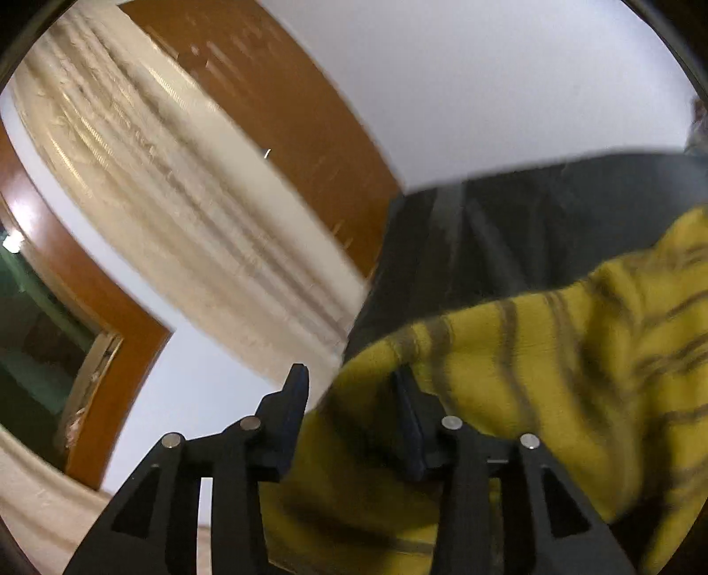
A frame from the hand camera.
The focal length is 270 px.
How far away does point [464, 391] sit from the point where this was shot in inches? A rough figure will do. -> 4
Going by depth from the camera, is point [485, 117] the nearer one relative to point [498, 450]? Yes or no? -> no
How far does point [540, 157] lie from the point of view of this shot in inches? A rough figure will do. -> 41
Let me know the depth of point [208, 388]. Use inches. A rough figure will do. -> 27
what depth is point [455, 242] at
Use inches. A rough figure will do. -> 13
